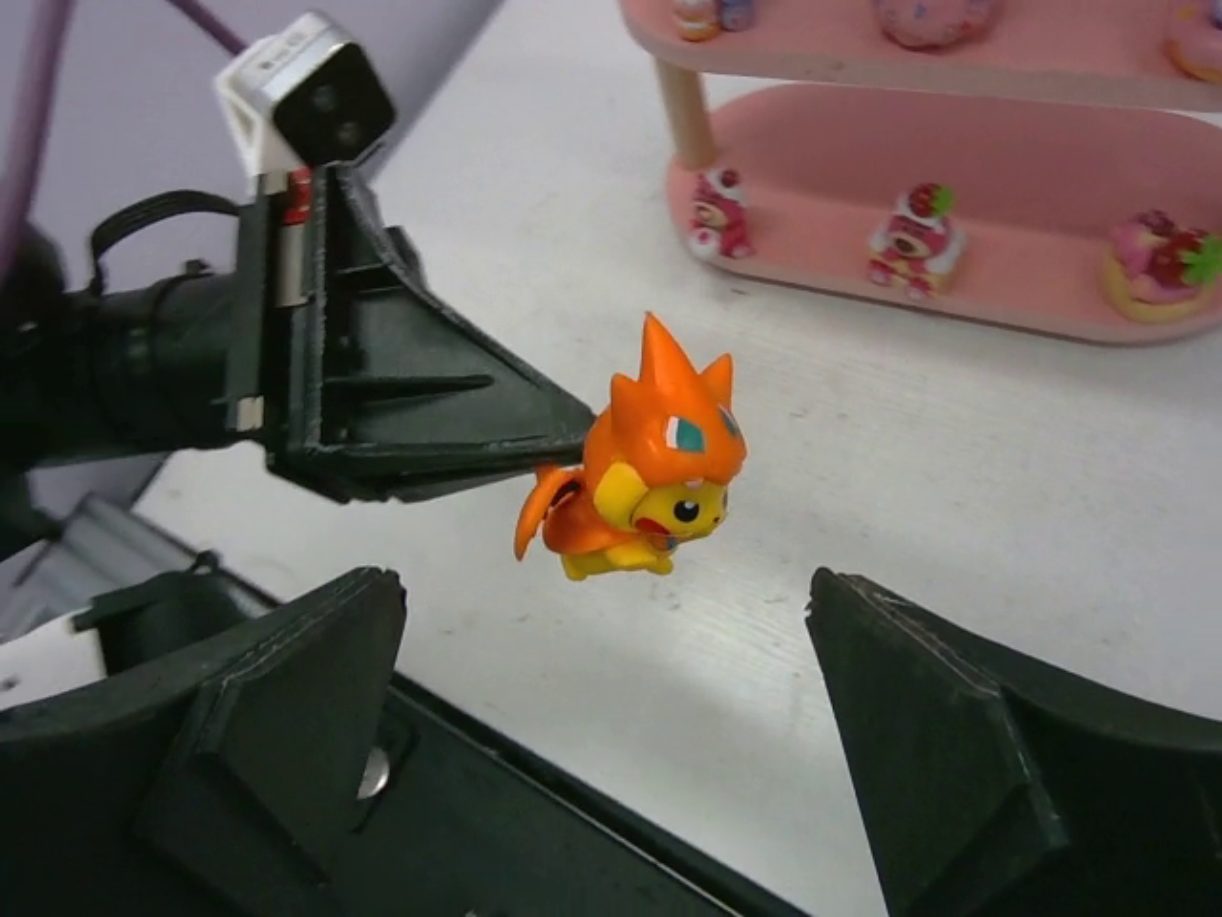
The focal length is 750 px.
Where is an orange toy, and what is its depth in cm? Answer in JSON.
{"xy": [663, 457], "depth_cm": 15.9}
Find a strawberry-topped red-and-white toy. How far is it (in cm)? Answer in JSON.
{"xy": [919, 243], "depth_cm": 44.5}
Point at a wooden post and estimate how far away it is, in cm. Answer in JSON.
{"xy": [697, 153], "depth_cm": 56.3}
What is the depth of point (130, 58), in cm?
54.8
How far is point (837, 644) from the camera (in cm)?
13.0
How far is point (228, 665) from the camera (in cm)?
9.0
